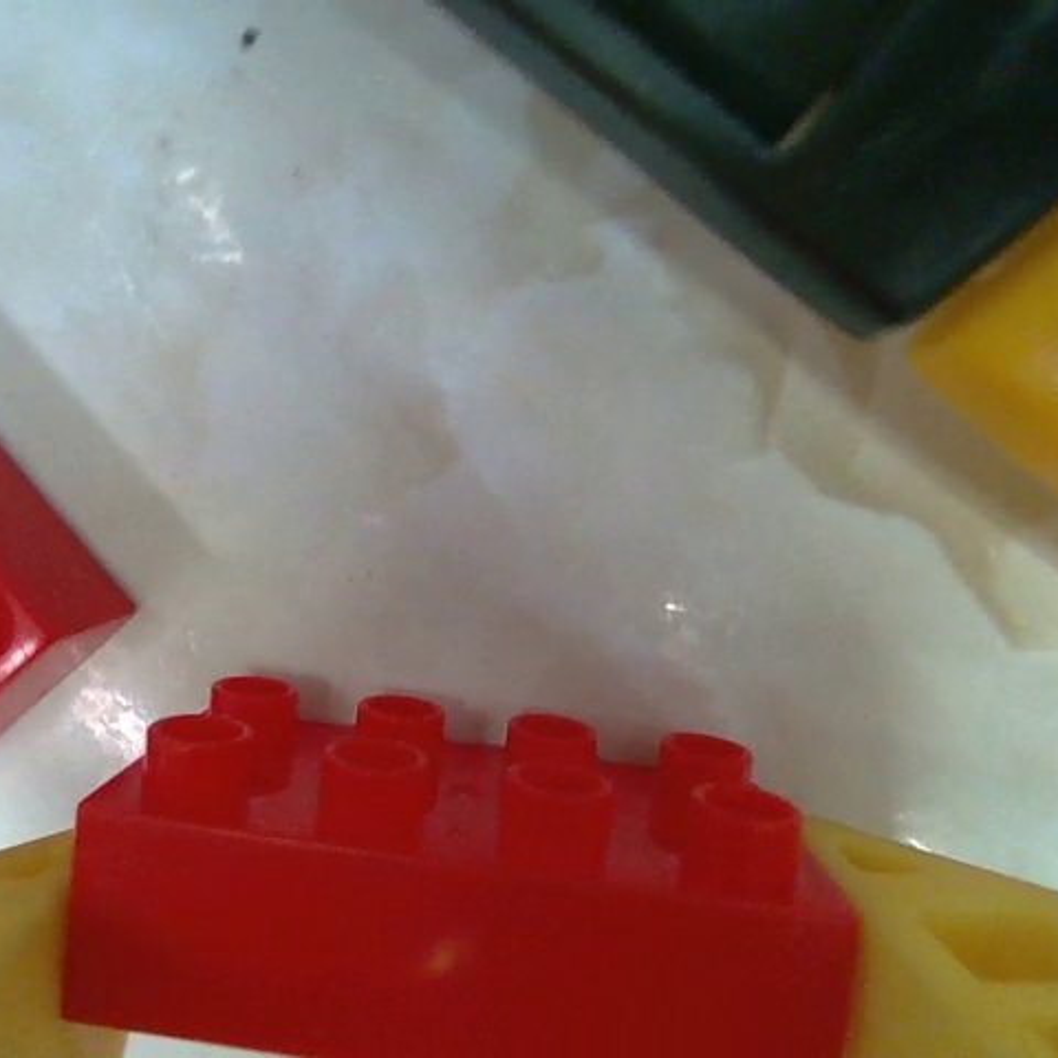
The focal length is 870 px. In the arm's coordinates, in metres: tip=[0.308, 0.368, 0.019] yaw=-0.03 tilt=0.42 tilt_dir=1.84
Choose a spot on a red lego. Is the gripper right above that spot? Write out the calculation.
Red lego: pixel (380, 887)
Going straight down, the gripper lands at: (447, 865)
Gap right in the picture ≈ -0.002 m
Gap up in the picture ≈ 0.008 m, ignoring height (the point only appears below the landing spot because of the viewpoint)
Picture right, in the arm's axes = (cos(yaw), sin(yaw)) = (cos(-0.03), sin(-0.03)) = (1.000, -0.030)
Picture up, in the arm's axes = (-sin(yaw), cos(yaw)) = (0.030, 1.000)
Move = gap right * picture right + gap up * picture up = -0.002 * (1.000, -0.030) + 0.008 * (0.030, 1.000) = (-0.002, 0.008) m
New position = tip + move = (0.308, 0.368) + (-0.002, 0.008) = (0.306, 0.376) m
Distance to move = sqrt((-0.002)^2 + 0.008^2) = 0.008 m
Lined up (within 0.02 m)? 0.008 < 0.02, so yes
